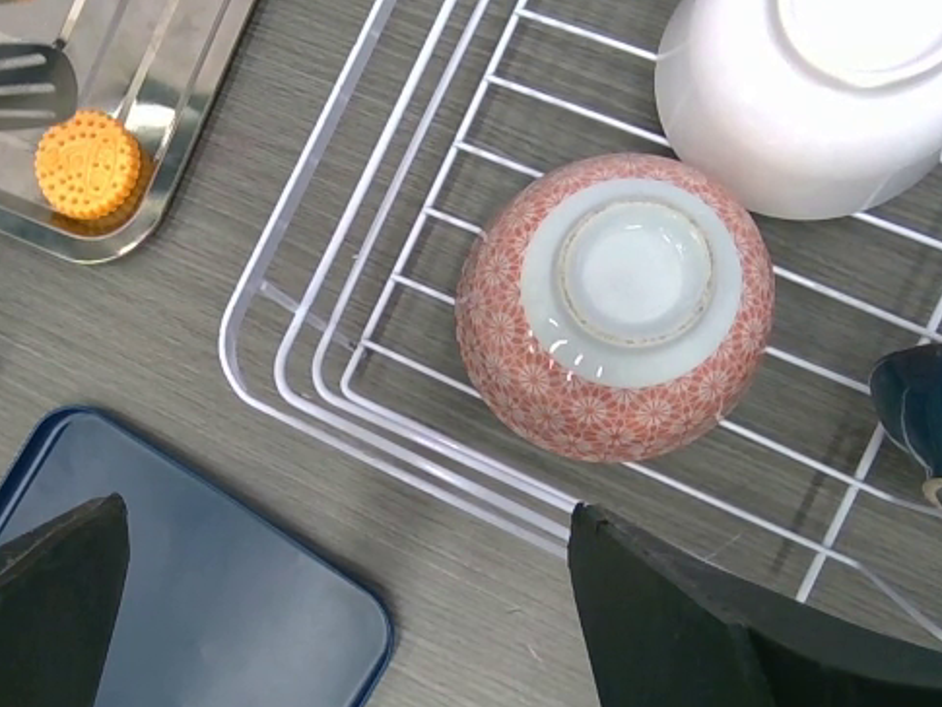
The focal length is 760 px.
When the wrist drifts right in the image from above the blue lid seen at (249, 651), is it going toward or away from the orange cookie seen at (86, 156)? away from
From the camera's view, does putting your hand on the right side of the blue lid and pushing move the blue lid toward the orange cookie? yes
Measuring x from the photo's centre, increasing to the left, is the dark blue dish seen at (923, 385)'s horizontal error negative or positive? negative
